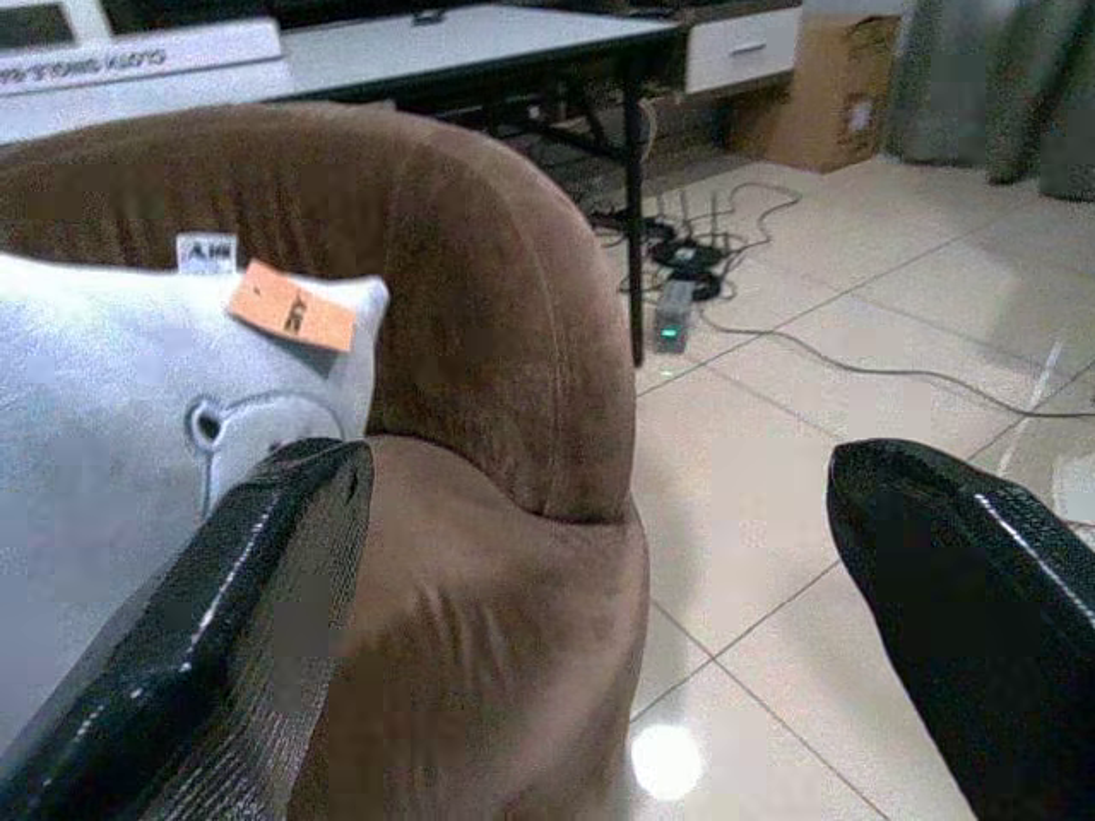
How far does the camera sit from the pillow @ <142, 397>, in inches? The pillow @ <142, 397> has a depth from the camera of 10.1 inches.
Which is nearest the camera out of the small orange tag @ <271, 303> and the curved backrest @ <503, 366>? Between the small orange tag @ <271, 303> and the curved backrest @ <503, 366>, the one that comes first in depth is the small orange tag.
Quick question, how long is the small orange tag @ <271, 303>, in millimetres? Along its longest axis, the small orange tag @ <271, 303> measures 60 millimetres.
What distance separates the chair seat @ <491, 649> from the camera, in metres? From the lens, the chair seat @ <491, 649> is about 0.573 metres away.
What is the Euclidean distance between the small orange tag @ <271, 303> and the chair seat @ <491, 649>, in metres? Going straight from the small orange tag @ <271, 303> to the chair seat @ <491, 649> covers 0.362 metres.
